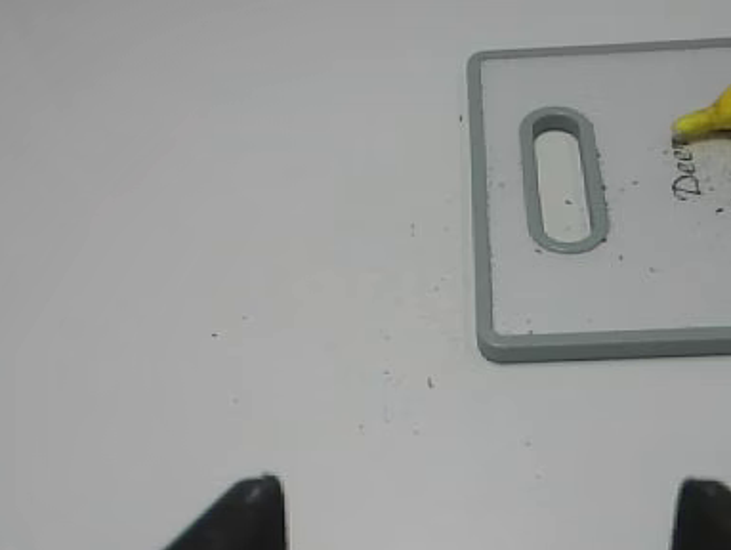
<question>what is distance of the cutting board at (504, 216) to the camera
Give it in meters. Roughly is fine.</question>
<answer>About 0.46 m</answer>
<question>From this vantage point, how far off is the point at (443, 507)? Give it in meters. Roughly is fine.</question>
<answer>About 0.37 m</answer>
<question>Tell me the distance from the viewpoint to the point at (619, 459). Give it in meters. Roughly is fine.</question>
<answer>About 0.37 m</answer>
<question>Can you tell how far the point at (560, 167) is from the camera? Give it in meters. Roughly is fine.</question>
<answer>About 0.49 m</answer>
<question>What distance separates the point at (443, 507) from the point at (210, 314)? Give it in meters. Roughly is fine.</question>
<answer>About 0.15 m</answer>
